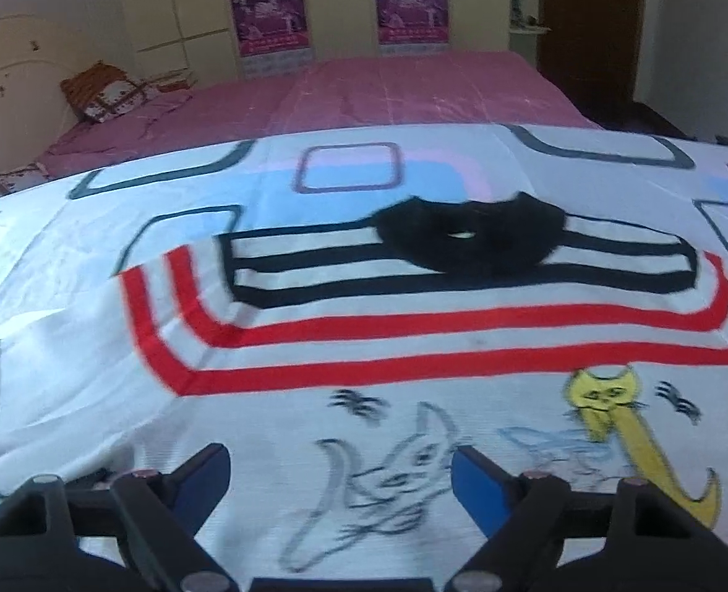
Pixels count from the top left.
Please tell me the depth of the brown door near 589,4 as seen from the camera.
Answer: 231.0 centimetres
Please tell me the depth of the spot at pixel 268,10 as seen from the camera.
Answer: 199.9 centimetres
Please tell me the depth of the black collar near 469,236 as seen from the camera.
Answer: 33.3 centimetres
